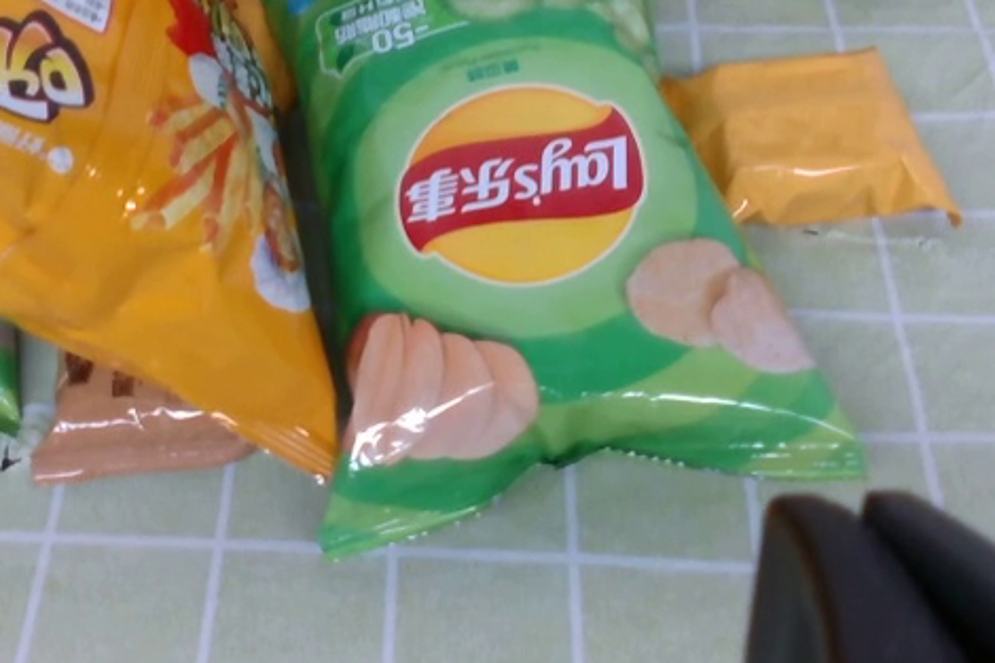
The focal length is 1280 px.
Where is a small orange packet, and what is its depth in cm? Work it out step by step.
Location: (809, 132)
Opposite edges: (803, 55), (818, 223)
Span in pixels = √((818 − 803)² + (223 − 55)²) = 169 px
Physical span ≈ 5.5 cm
Depth = focal length × physical span ÷ span in pixels = 1280 × 5.5 ÷ 169 = 41.7 cm
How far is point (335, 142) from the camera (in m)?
0.38
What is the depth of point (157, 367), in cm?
32.3
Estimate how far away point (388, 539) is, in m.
0.34
